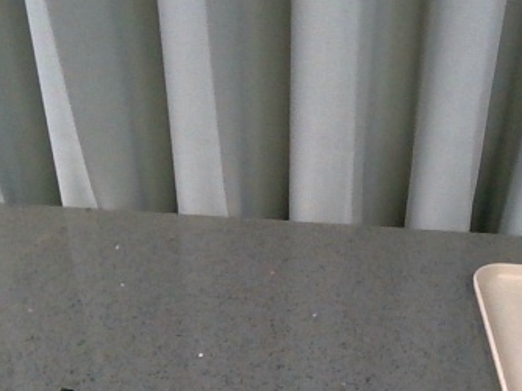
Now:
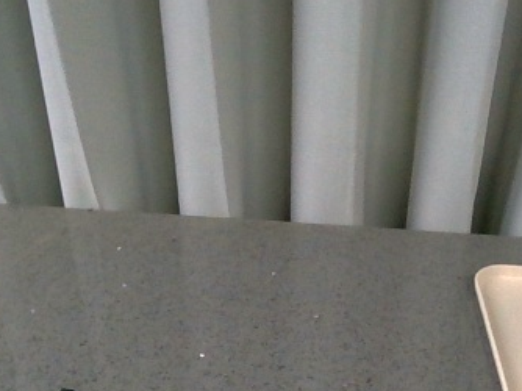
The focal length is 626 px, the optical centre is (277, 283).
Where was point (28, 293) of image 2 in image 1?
[26, 292]
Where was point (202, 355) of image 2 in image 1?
[200, 355]
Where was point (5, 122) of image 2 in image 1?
[3, 121]
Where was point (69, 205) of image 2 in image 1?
[67, 204]
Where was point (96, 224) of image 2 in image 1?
[94, 223]
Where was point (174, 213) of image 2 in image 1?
[172, 212]
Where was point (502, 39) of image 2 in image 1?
[501, 37]
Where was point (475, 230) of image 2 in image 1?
[474, 229]
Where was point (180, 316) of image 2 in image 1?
[178, 316]
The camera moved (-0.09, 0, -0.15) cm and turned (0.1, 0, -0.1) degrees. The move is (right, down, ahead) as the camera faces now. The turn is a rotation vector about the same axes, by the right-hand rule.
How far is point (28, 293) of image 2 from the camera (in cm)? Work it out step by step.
Match in image 1: (26, 292)
Lens distortion: small
Without the rotation = (26, 292) rotated by (-0.1, 0, 0.1) degrees = (26, 293)
Parallax in x = 26 − 28 = -2 px, too small to triangulate
Depth ≈ 57.4 cm
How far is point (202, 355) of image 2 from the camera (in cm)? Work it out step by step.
Match in image 1: (200, 355)
Lens distortion: small
Without the rotation = (200, 355) rotated by (-0.1, 0, 0.1) degrees = (200, 356)
Parallax in x = 200 − 202 = -2 px, too small to triangulate
Depth ≈ 49.7 cm
